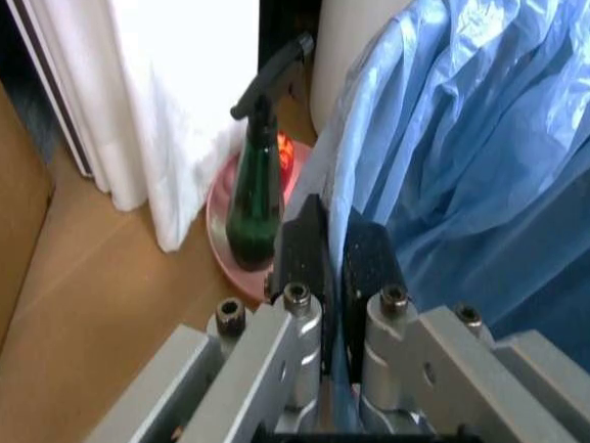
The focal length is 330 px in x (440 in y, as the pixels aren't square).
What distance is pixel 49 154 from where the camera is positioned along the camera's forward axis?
1.591 ft

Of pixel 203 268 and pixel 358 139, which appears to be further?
pixel 203 268

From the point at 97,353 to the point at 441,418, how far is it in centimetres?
42.1

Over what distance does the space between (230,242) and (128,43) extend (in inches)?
8.44

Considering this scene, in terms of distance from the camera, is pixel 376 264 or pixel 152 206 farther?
pixel 152 206

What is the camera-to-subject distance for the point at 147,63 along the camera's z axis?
30.2cm

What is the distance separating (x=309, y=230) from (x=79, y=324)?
0.401 meters

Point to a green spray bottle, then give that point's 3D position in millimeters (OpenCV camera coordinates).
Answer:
(256,198), at (-46, -20, 387)

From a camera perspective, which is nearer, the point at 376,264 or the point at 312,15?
the point at 376,264

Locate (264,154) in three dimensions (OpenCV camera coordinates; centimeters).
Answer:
(-3.3, -5.3, 35.4)

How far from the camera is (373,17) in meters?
0.398

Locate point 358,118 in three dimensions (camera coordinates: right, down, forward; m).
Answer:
(0.022, -0.027, 0.115)

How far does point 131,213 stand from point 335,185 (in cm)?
43.6

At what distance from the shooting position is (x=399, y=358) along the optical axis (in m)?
0.085

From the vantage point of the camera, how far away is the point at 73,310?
405mm

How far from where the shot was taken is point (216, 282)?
0.446 metres

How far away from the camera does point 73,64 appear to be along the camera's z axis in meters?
0.327

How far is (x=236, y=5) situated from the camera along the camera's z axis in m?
0.353
